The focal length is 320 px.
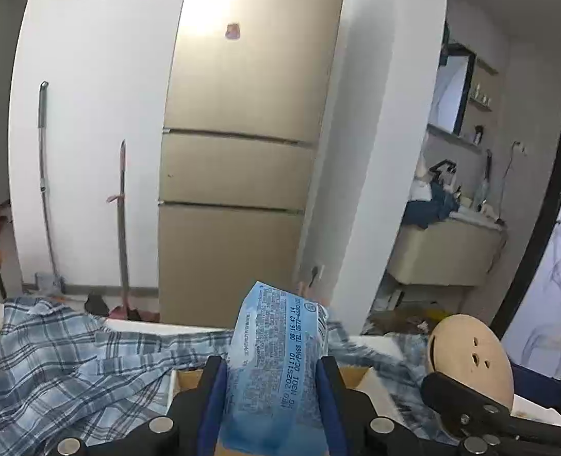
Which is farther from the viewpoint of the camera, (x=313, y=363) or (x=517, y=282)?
(x=517, y=282)

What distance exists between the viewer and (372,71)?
4.028 feet

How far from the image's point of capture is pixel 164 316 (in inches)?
46.37

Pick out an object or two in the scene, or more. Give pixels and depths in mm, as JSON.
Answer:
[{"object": "blue tissue pack", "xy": [278, 374], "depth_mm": 105}]

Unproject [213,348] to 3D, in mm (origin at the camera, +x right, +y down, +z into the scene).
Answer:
(-88, 156, 385)

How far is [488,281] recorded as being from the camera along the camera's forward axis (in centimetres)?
180.0

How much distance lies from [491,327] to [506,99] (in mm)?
1594

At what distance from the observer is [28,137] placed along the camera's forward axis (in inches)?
46.72

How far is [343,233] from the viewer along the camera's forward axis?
1409 millimetres

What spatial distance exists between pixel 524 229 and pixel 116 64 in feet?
7.94

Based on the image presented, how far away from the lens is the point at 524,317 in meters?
1.51

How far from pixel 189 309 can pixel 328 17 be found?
1.21m

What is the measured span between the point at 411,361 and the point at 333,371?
0.41 m

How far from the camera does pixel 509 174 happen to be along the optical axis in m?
1.70

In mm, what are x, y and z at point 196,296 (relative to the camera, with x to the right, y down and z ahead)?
(-326, 259, 1179)

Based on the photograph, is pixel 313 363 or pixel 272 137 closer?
pixel 313 363

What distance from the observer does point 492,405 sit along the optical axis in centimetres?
9.9

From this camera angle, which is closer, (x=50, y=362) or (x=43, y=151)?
(x=50, y=362)
